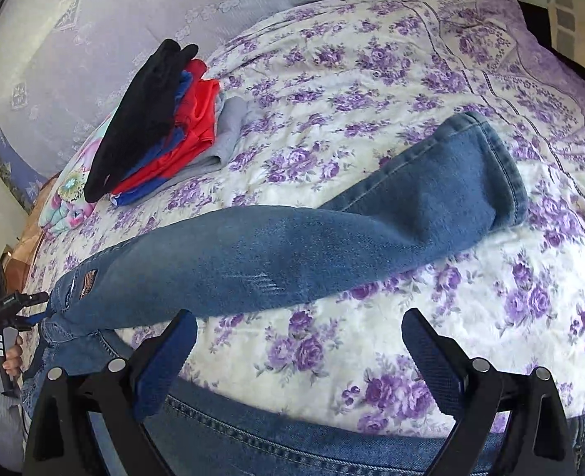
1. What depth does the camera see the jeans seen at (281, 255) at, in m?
0.17 meters.
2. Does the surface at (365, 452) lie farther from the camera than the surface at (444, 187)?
No.
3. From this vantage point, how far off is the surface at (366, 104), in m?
0.32 meters.
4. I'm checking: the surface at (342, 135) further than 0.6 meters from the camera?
No.
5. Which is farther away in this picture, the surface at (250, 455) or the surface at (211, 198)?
The surface at (211, 198).
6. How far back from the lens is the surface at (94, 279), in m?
0.28 meters.
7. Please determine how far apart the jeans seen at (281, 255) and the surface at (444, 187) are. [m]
0.12 meters.
